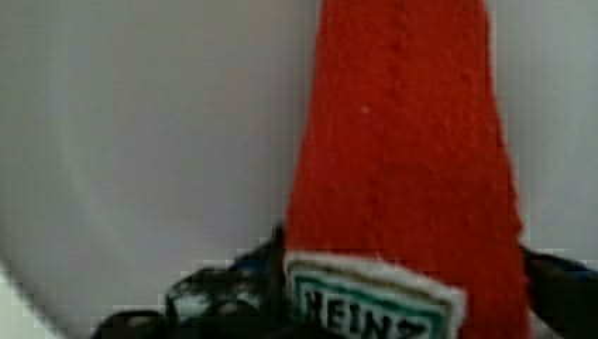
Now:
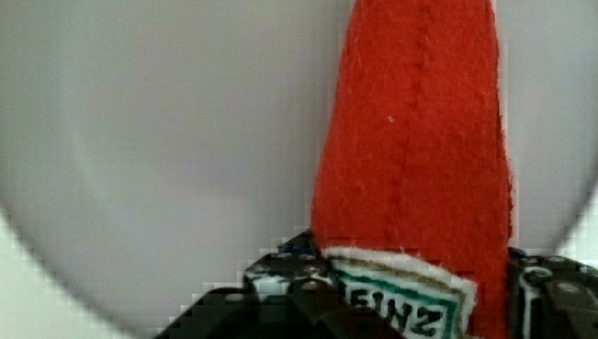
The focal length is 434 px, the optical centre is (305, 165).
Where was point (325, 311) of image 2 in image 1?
on the gripper
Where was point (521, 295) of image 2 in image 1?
on the gripper
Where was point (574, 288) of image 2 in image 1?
on the gripper
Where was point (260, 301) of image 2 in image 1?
on the gripper
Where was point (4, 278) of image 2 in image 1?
out of view
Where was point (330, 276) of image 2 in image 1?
on the gripper
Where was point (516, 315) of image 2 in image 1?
on the gripper
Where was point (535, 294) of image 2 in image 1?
on the gripper
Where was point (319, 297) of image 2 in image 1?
on the gripper
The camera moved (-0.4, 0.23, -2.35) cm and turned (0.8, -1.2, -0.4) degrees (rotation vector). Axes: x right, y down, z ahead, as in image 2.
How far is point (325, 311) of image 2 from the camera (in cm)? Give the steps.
Same point in image 1: it moves with the camera, so can't triangulate
Estimated depth: about 9.5 cm
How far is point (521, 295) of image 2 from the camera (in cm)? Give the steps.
Same point in image 1: it moves with the camera, so can't triangulate
Estimated depth: about 12.5 cm
